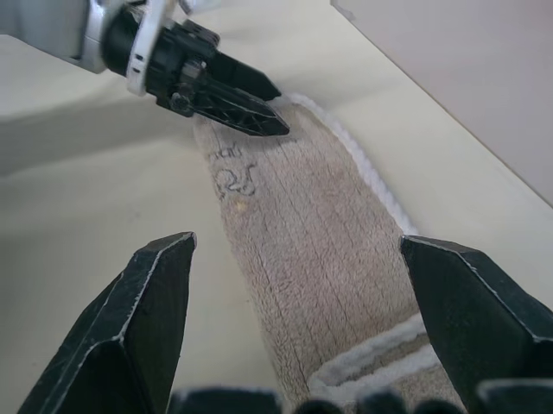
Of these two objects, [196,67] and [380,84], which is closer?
[196,67]

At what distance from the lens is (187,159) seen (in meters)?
0.27

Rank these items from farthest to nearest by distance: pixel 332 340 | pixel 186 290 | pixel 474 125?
pixel 474 125, pixel 332 340, pixel 186 290

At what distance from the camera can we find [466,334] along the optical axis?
2.80 inches

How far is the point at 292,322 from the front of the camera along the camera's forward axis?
18.9 centimetres

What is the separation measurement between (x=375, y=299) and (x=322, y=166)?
105 millimetres

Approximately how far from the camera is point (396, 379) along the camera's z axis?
168 mm

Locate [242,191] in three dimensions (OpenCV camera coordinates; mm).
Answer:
(-21, -12, 244)

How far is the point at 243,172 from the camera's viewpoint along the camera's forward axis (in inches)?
9.98

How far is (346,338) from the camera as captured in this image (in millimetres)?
181

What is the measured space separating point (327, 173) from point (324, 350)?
0.12m

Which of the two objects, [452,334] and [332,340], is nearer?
[452,334]

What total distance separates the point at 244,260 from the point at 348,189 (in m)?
0.09

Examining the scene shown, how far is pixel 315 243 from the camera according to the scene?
0.21 meters

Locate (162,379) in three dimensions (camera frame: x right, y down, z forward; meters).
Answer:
(-0.023, 0.036, 0.070)

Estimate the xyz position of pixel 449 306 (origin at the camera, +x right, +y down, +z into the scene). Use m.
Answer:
(0.040, 0.023, 0.077)

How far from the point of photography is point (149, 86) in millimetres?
233

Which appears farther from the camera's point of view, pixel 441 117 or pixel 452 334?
pixel 441 117

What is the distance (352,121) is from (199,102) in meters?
0.12

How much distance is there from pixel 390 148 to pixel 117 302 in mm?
241

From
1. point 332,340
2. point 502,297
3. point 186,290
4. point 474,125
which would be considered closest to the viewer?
point 502,297

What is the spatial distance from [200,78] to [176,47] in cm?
2.4

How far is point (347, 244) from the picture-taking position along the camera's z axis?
0.21m
